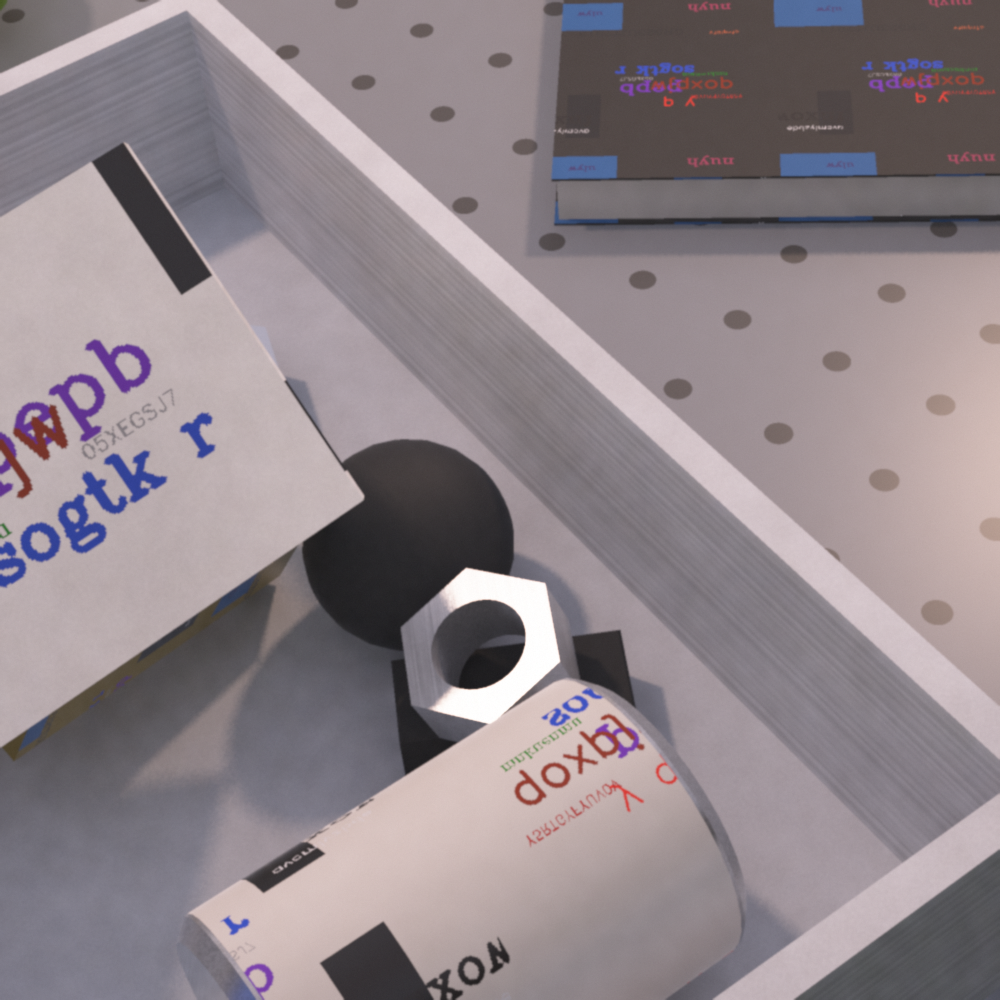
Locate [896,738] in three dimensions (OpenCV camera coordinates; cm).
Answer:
(9.2, 5.6, 48.1)

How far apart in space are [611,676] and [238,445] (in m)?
0.120

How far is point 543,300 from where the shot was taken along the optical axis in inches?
21.56

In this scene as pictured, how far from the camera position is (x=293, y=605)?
0.578 metres

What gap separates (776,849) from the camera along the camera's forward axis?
51.6 centimetres

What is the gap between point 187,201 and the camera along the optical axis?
692mm

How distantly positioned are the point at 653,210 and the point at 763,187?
0.120ft

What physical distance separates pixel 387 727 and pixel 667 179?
0.705ft

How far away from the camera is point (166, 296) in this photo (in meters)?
0.471

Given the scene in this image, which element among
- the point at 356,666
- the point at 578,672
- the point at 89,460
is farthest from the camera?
the point at 356,666

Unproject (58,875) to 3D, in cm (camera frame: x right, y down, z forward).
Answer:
(-11.3, 9.6, 52.6)

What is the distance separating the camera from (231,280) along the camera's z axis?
66.7 cm

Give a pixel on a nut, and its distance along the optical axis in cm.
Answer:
(470, 625), 52.3 cm

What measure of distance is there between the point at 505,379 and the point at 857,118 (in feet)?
0.581

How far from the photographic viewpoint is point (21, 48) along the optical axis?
76.2cm

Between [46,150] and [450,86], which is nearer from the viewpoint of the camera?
[46,150]

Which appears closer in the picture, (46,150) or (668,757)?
(668,757)

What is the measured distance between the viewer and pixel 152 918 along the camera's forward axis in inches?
20.30
